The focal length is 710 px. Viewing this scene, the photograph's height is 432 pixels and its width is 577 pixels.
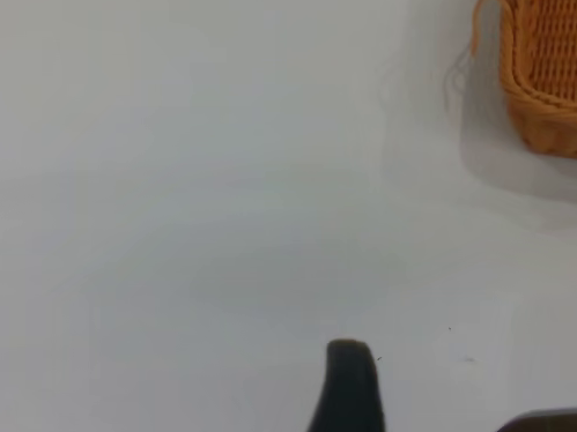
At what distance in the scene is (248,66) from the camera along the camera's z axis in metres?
0.602

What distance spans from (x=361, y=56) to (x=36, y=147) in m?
0.279

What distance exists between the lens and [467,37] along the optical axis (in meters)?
0.604

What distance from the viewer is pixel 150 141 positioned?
57.1 cm

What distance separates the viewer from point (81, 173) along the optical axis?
560 mm

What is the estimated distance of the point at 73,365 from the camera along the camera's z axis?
487 millimetres

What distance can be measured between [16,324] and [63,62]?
0.237m

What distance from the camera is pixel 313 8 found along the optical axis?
628 millimetres

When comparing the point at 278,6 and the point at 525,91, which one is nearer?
the point at 525,91

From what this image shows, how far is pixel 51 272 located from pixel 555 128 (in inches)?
14.54

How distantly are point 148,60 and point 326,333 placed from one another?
287mm

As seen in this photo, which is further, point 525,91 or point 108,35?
point 108,35

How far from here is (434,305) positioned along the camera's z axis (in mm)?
494

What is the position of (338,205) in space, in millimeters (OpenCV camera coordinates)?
(38, -8, 536)

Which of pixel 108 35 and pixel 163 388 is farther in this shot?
pixel 108 35

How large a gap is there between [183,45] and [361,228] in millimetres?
232

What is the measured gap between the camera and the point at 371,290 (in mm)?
502

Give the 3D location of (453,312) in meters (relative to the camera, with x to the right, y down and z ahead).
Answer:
(0.114, 0.067, 0.491)

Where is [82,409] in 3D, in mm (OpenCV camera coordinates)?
(-138, 130, 472)

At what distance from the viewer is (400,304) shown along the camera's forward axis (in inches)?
19.53

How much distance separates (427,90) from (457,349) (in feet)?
0.713
